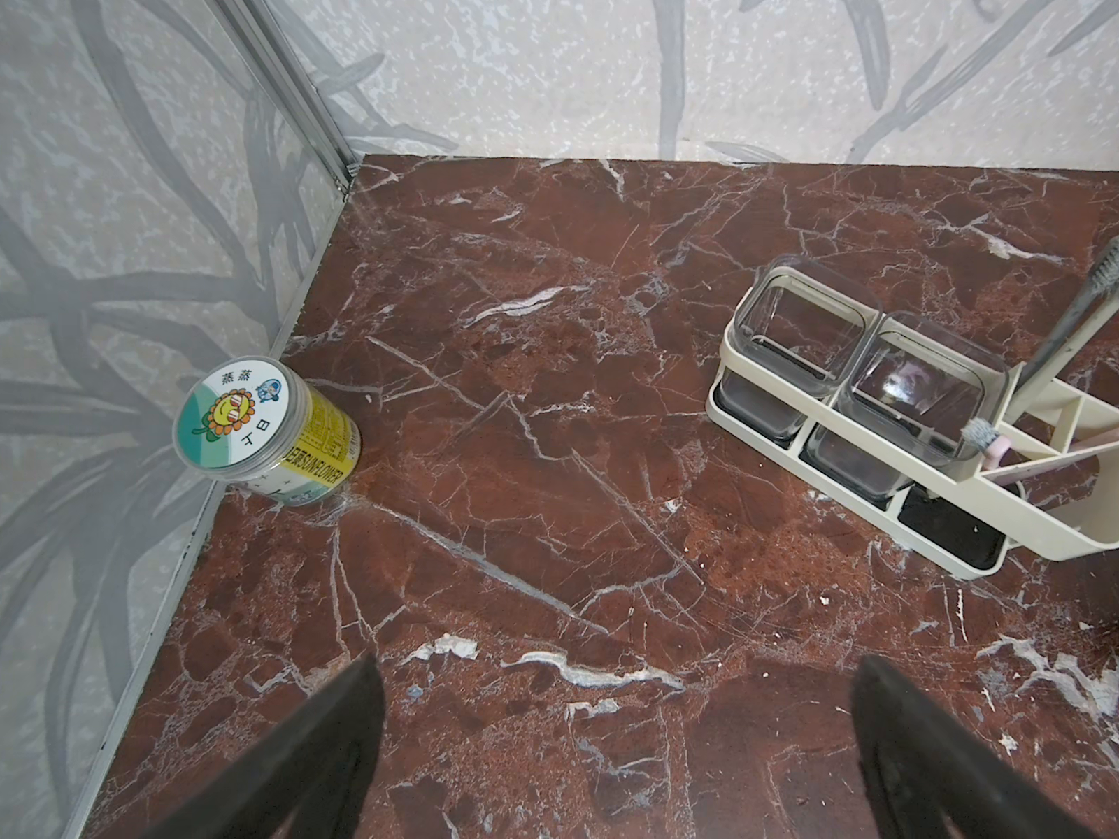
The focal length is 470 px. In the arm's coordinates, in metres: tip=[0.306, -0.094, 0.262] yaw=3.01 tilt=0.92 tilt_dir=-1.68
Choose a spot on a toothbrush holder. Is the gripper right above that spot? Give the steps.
Toothbrush holder: pixel (1079, 509)
Going straight down, the gripper lands at: (624, 666)
Gap right in the image ≈ 0.270 m
Gap up in the image ≈ 0.078 m
Image right, in the arm's axes = (cos(yaw), sin(yaw)) = (cos(3.01), sin(3.01)) = (-0.991, 0.131)
Image up, in the arm's axes = (-sin(yaw), cos(yaw)) = (-0.131, -0.991)
Move = gap right * image right + gap up * image up = 0.270 * (-0.991, 0.131) + 0.078 * (-0.131, -0.991) = (-0.278, -0.042) m
Goal = tip + move = (0.306, -0.094) + (-0.278, -0.042) = (0.028, -0.136) m
Distance to move = sqrt((-0.278)^2 + (-0.042)^2) = 0.281 m
Lined up (within 0.02 m)? 0.281 >= 0.02, so no
